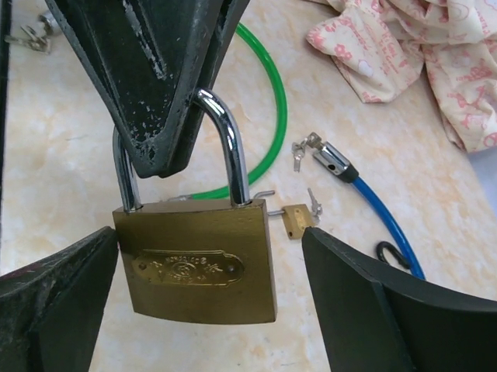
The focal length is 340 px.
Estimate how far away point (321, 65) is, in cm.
52.1
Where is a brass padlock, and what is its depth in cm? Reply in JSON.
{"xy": [195, 242], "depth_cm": 12.8}
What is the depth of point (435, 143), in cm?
57.0
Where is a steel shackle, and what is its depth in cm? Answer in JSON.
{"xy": [206, 98], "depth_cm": 12.0}
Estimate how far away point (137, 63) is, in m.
0.116
